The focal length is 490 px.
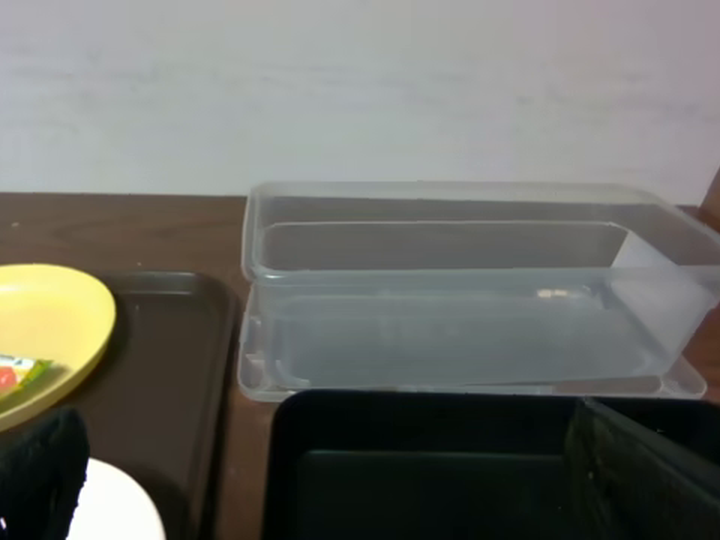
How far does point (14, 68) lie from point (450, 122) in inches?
19.37

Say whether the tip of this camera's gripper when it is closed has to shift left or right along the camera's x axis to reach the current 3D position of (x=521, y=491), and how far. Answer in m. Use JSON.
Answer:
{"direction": "right", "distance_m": 0.097}

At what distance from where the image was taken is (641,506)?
0.262ft

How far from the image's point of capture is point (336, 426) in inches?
11.15

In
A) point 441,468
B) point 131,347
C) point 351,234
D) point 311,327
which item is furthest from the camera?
point 351,234

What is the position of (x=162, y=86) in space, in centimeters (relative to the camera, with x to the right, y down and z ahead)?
(-21.9, -20.5, 52.2)

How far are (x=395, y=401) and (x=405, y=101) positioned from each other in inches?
15.38

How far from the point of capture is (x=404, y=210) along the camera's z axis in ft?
1.32

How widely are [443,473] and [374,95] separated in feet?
1.36

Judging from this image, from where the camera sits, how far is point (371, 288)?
29.7 centimetres

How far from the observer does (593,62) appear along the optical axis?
56.2cm

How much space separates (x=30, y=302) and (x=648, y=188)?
2.325 feet

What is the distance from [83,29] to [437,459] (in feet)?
1.75

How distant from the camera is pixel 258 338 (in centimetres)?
36.3

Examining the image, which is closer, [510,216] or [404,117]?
[510,216]

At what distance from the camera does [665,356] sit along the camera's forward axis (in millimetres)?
373

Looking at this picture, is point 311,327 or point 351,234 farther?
point 351,234

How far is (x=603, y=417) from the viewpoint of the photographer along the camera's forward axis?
3.52 inches

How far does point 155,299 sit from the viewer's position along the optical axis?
397 millimetres

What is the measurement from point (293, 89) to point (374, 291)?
33.3 cm

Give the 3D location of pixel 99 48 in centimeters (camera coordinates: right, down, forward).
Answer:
(-27.9, -23.8, 49.5)

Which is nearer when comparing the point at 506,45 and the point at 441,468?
the point at 441,468

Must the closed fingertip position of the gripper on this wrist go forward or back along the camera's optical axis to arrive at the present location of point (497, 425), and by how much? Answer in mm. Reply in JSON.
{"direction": "forward", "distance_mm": 195}

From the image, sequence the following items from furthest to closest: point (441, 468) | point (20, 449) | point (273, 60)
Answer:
point (273, 60), point (441, 468), point (20, 449)

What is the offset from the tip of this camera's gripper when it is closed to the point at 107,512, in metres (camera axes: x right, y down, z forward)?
(-0.103, 0.073, 0.110)

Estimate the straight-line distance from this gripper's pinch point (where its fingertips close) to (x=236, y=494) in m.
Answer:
0.19

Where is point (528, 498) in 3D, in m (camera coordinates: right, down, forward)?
(0.092, 0.125, 0.274)
